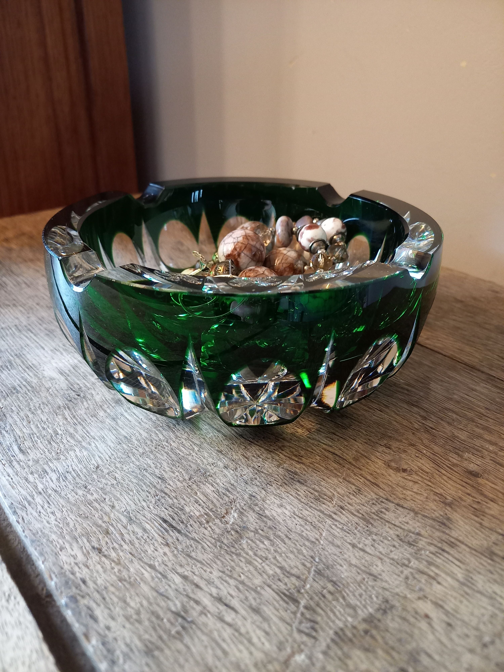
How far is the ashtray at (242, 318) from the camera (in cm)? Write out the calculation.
Endpoints: (48, 282), (438, 282)
Real size ≈ 17.9 cm
Apparent size = 438 − 48 = 390 px
Focal length ≈ 490 px
Depth = focal length × real size ÷ apparent size = 490 × 17.9 ÷ 390 = 22.5 cm
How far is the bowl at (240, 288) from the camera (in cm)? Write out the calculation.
Endpoints: (47, 283), (437, 283)
Real size ≈ 17.9 cm
Apparent size = 437 − 47 = 390 px
Depth = focal length × real size ÷ apparent size = 490 × 17.9 ÷ 390 = 22.5 cm
